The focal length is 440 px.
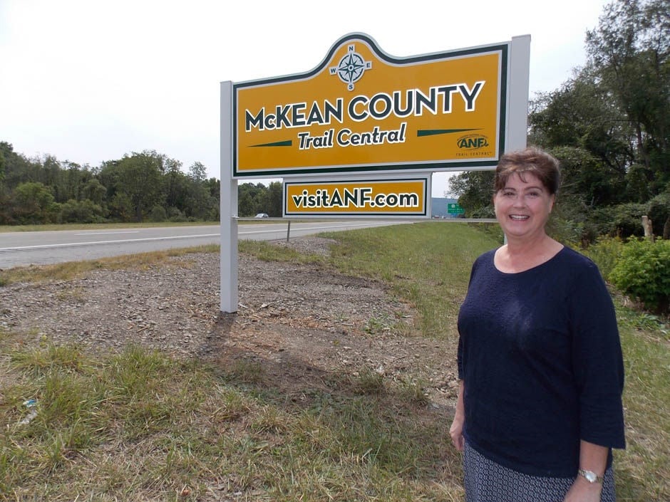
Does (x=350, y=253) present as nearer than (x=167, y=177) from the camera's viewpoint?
Yes

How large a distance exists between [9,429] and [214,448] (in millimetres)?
1190

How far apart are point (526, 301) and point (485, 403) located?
1.27 feet

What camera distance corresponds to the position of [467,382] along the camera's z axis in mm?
1592

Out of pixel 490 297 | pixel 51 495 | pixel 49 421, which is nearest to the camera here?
pixel 490 297

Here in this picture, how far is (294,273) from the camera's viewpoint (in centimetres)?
798

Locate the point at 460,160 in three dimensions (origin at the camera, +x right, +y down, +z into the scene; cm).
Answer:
(114, -82, 398)

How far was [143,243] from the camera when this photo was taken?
13.4 m

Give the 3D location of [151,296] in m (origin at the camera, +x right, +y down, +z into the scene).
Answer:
(-2.24, 0.56, 5.37)

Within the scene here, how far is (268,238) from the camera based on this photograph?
1622 centimetres

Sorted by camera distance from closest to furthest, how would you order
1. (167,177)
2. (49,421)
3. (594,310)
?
(594,310) → (49,421) → (167,177)

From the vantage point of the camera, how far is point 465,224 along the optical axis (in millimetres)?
47250

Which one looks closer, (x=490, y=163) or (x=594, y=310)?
(x=594, y=310)

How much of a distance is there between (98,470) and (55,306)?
3.13 m

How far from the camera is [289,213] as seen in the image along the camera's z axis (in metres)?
4.95

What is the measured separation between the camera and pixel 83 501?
2.10m

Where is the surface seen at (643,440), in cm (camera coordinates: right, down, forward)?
(206, 127, 294)

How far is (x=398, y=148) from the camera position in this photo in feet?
14.0

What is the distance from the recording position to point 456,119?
13.1 ft

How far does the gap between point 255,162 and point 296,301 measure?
6.38 ft

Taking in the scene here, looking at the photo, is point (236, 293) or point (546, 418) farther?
point (236, 293)

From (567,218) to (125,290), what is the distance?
79.8ft

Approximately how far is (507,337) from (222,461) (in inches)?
71.8
